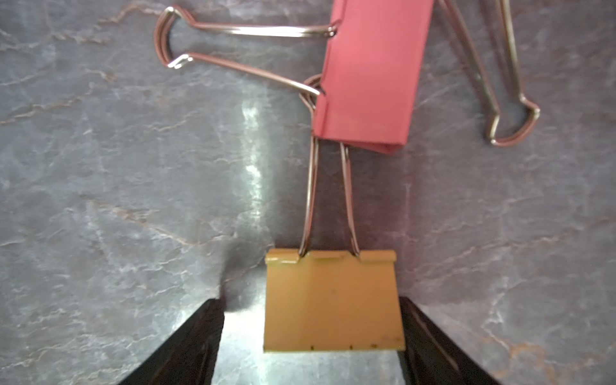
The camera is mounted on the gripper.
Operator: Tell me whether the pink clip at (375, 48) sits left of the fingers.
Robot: No.
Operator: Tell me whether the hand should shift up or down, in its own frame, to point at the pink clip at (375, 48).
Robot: Up.
